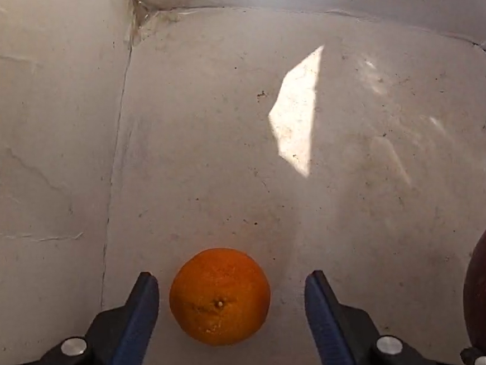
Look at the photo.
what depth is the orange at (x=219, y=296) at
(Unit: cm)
11.9 cm, roughly.
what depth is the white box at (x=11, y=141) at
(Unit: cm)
8.3 cm, roughly.
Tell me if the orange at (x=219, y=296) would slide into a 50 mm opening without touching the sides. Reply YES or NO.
YES
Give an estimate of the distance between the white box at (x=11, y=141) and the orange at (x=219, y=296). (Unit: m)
About 0.085 m apart.
